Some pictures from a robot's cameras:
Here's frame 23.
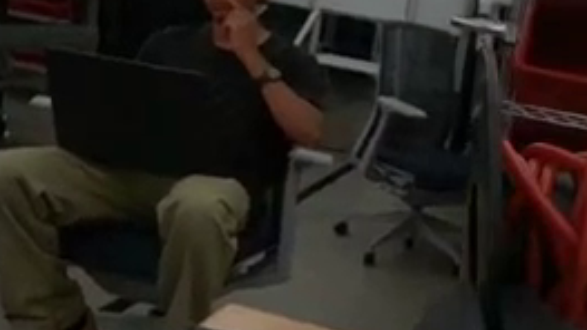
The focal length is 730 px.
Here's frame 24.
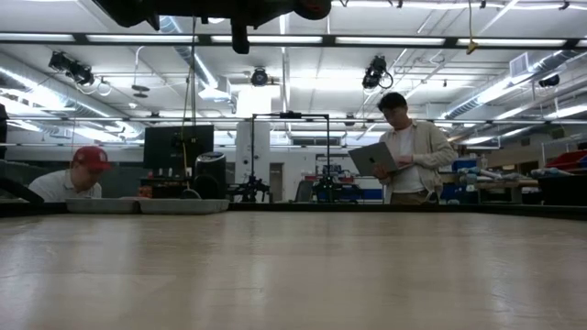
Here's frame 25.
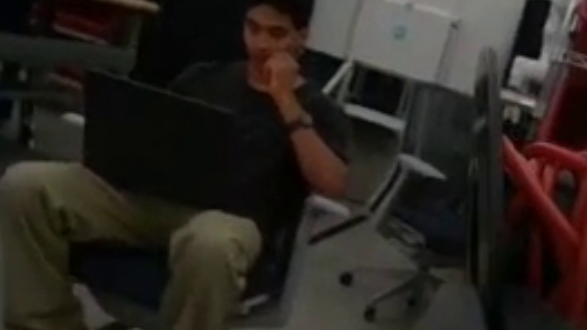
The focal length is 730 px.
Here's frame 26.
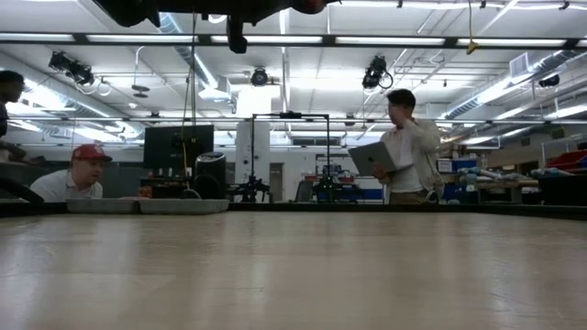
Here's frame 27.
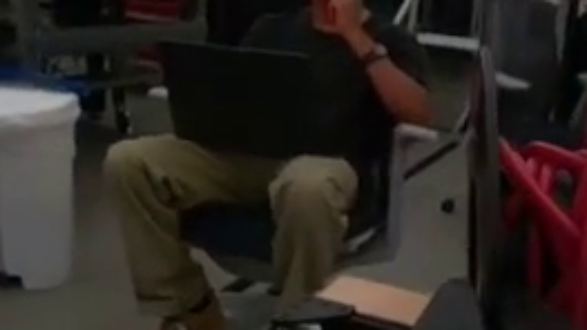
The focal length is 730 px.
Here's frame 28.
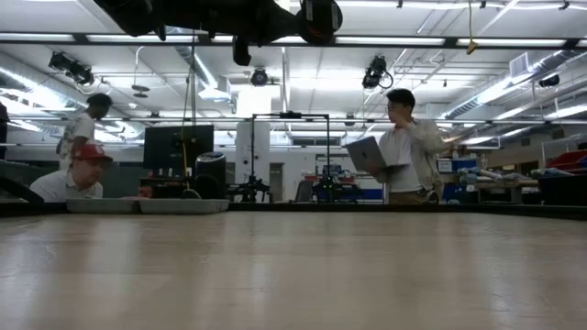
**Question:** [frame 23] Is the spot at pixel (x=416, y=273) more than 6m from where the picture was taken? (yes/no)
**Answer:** no

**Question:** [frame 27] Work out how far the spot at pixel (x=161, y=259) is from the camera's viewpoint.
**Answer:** 1.79m

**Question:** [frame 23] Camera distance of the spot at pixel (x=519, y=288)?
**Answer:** 0.10m

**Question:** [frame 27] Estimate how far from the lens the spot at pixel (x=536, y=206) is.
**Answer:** 0.11m

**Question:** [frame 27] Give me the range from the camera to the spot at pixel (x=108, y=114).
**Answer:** 4.29m

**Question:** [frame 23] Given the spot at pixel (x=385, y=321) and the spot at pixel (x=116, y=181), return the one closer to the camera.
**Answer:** the spot at pixel (x=116, y=181)

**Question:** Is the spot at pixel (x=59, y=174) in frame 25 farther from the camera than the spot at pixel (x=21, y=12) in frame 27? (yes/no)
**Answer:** no

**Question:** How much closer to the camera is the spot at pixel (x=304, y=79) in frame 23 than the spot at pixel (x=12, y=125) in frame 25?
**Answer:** 2.20m

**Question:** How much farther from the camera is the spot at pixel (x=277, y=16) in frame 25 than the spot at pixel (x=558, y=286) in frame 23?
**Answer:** 1.85m

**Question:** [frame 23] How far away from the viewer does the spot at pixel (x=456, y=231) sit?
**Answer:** 3.26m

